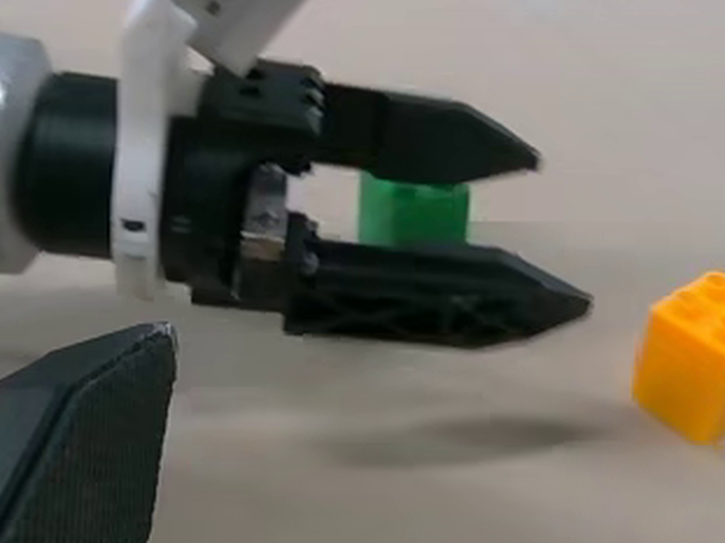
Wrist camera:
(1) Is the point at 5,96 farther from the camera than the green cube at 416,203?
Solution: no
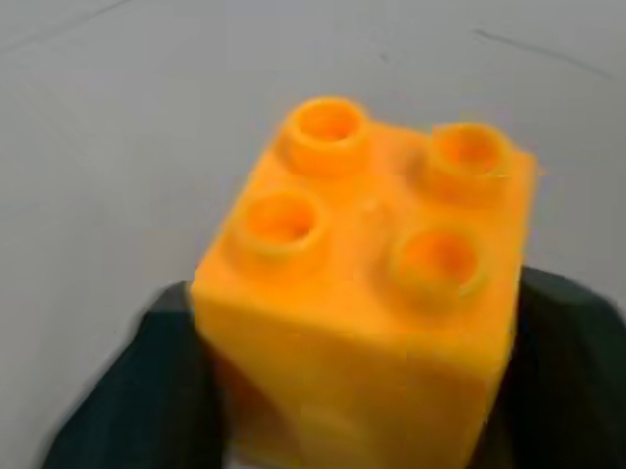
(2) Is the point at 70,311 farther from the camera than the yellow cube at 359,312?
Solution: yes
